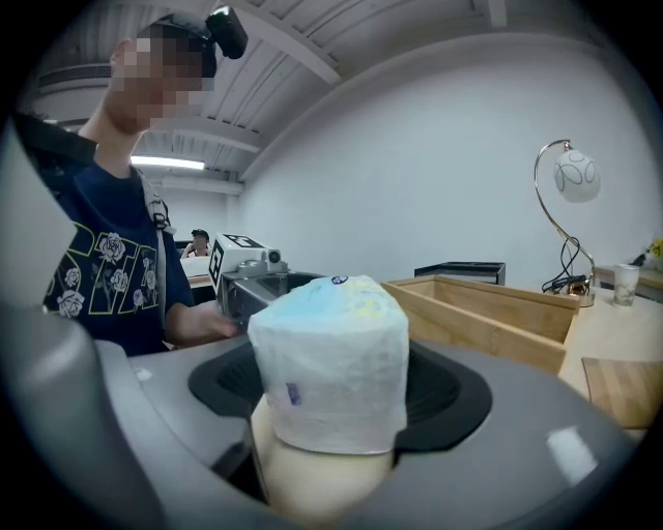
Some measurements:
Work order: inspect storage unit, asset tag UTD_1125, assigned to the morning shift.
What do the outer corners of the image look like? Dark, with a curved black border
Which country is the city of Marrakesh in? Marrakesh is in Morocco.
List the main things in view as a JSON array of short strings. ["white plastic-wrapped pack", "wooden box", "lamp", "cup", "wooden board", "person in a dark blue shirt", "gripper"]
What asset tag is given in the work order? UTD_1125
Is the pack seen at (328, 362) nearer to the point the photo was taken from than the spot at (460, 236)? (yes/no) Yes.
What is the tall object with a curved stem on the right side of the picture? It is a lamp with a round white patterned shade.
